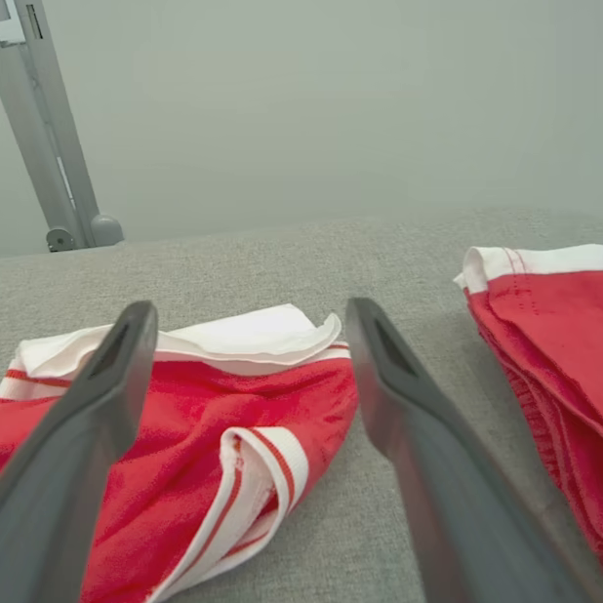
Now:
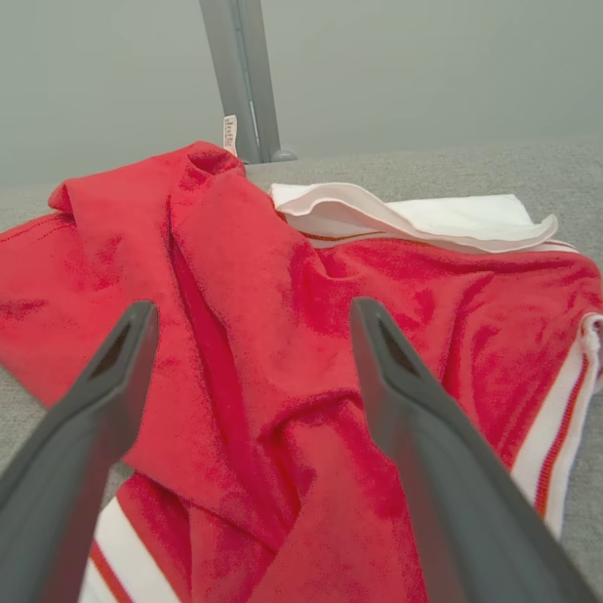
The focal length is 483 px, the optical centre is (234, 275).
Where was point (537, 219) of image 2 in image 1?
[319, 323]
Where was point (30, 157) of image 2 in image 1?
out of view
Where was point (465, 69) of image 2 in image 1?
[272, 135]
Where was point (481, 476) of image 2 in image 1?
on the gripper
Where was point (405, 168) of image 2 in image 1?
[200, 266]
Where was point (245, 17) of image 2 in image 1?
[43, 77]
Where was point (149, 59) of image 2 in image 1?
out of view
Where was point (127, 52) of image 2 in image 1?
out of view
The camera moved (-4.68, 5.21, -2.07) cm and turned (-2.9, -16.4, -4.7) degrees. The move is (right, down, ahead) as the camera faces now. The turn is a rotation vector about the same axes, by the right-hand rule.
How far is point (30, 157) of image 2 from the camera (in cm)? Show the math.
In image 1: out of view, so can't triangulate
Depth ≈ 72.0 cm
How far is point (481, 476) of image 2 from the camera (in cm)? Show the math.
In image 1: it moves with the camera, so can't triangulate
Depth ≈ 6.7 cm
